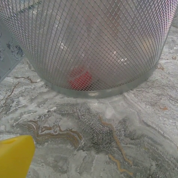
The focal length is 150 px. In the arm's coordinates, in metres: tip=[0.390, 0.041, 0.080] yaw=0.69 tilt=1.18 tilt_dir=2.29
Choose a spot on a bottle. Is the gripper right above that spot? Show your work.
Bottle: pixel (81, 78)
Spot straight below the gripper: (109, 168)
Gap right in the image ≈ -0.029 m
Gap up in the image ≈ 0.085 m
Image right, in the arm's axes = (cos(yaw), sin(yaw)) = (cos(0.69), sin(0.69)) = (0.771, 0.637)
Image up, in the arm's axes = (-sin(yaw), cos(yaw)) = (-0.637, 0.771)
Move = gap right · image right + gap up · image up = -0.029 · (0.771, 0.637) + 0.085 · (-0.637, 0.771) = (-0.077, 0.047) m
New position = tip + move = (0.390, 0.041) + (-0.077, 0.047) = (0.313, 0.088) m
Distance to move = √((-0.077)² + 0.047²) = 0.090 m
Lined up (within 0.02 m)? 0.090 ≥ 0.02, so no
